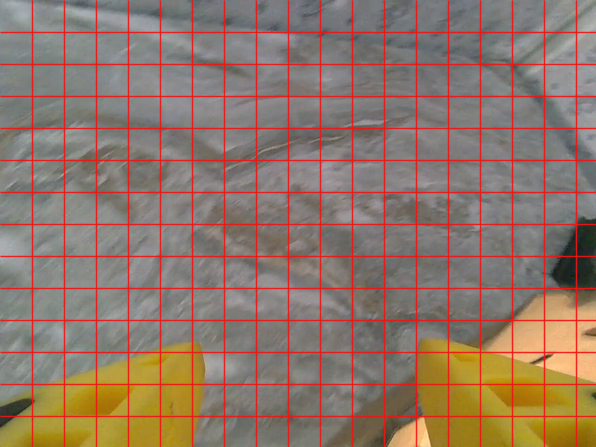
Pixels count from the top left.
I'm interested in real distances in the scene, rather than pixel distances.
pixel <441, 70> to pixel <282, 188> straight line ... 35.3 cm
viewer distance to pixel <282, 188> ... 26.8 cm
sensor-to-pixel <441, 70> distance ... 49.2 cm
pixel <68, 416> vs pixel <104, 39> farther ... Pixel <104, 39>
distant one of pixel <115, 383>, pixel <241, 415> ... Pixel <241, 415>
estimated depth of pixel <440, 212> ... 35.2 cm
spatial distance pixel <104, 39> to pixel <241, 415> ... 25.5 cm
